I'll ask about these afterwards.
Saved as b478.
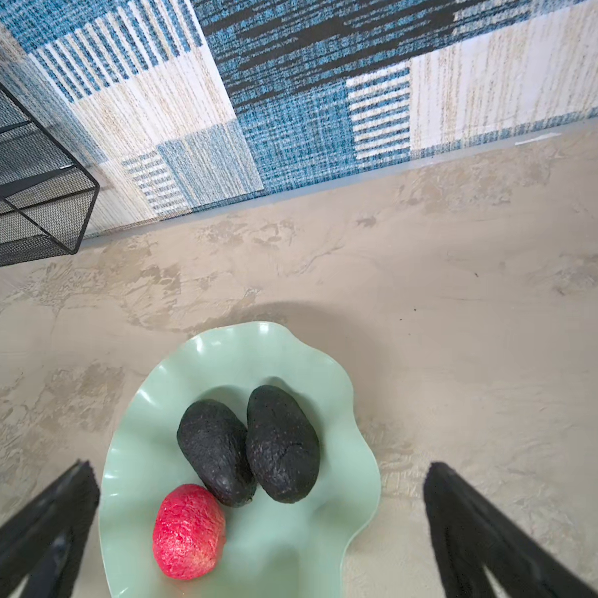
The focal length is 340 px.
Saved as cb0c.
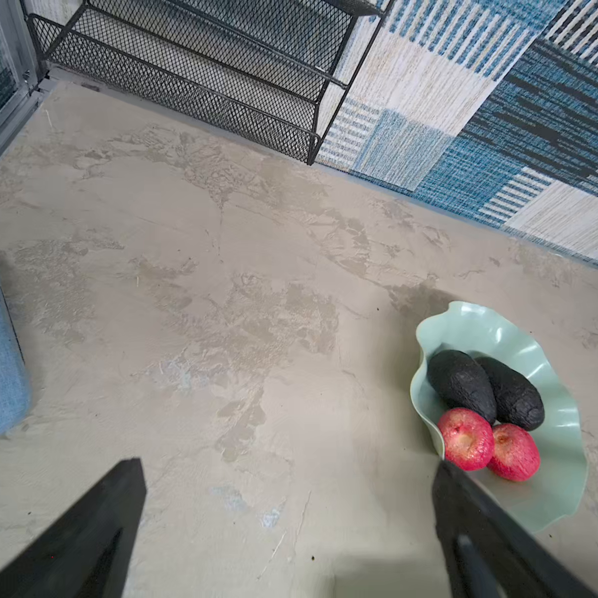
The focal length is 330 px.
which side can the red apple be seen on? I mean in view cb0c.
right
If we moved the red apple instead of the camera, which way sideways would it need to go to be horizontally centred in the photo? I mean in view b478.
right
